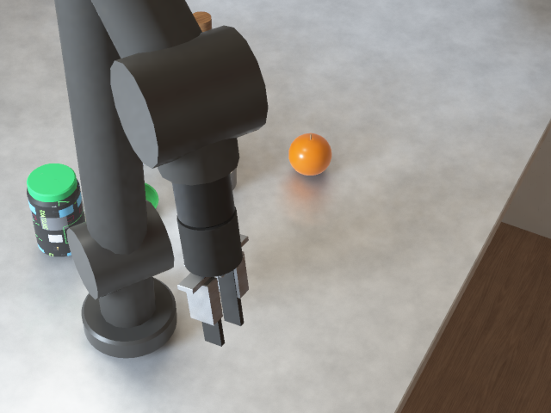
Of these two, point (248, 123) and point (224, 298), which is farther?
point (224, 298)

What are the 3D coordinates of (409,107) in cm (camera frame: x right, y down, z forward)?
(22.9, -16.9, 184.7)

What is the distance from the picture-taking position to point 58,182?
152.2 centimetres

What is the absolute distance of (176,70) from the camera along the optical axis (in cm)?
91.2

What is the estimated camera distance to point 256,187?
5.593 feet

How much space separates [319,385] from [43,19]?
97.5cm

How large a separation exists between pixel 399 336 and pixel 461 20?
0.781 metres

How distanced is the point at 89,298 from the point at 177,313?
0.408ft

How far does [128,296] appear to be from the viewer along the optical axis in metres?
1.412

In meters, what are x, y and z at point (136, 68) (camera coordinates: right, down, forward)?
(-0.117, -0.117, 0.909)

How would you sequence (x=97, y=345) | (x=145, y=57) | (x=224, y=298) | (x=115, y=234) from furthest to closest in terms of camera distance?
(x=97, y=345) > (x=115, y=234) > (x=224, y=298) > (x=145, y=57)

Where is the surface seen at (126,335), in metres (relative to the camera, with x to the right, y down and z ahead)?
(-0.200, 0.174, 1.446)

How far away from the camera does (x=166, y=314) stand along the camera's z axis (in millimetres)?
1473

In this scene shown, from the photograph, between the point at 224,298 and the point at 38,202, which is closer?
the point at 224,298

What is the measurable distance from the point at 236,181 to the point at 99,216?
432 mm

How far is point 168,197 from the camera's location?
5.535ft

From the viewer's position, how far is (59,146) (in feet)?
5.812

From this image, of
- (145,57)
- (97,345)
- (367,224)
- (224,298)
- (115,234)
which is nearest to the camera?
(145,57)

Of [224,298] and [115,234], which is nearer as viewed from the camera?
[224,298]

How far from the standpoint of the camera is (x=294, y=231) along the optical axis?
1.635 metres

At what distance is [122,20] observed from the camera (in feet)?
3.114

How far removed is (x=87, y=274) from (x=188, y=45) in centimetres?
52.5

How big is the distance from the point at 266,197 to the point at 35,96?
0.471 metres
